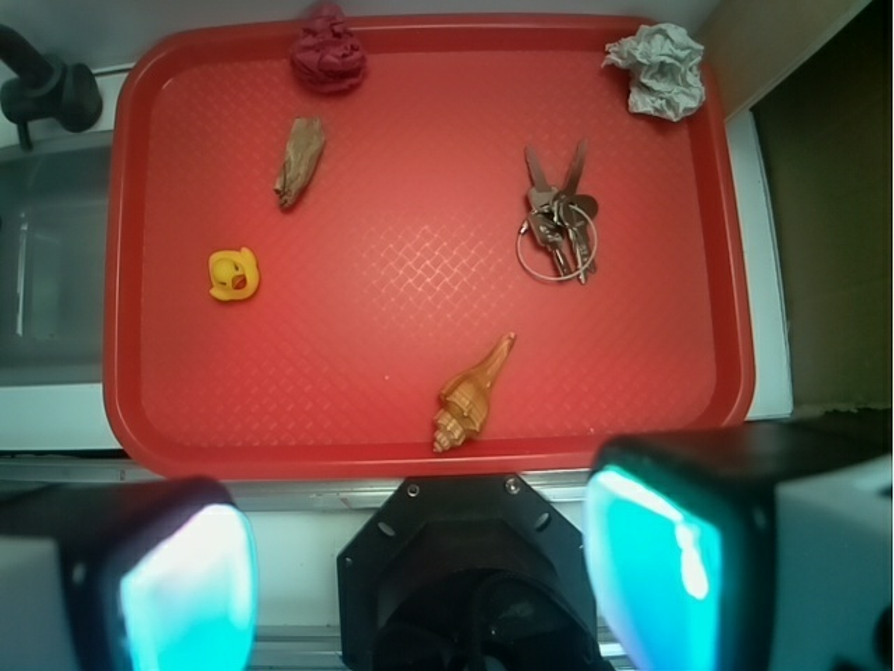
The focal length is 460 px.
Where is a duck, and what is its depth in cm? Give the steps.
Location: (233, 273)
Opposite edges: (232, 251), (235, 301)
Size in pixels = √((235 − 232)² + (301 − 251)²) = 50 px
True size ≈ 3.1 cm
Depth = focal length × true size / size in pixels = 460 × 3.1 / 50 = 28.5 cm
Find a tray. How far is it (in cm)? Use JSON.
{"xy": [393, 292], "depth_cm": 29.7}
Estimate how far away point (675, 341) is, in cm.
29.7
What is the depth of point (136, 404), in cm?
28.7
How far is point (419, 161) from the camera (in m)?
0.31
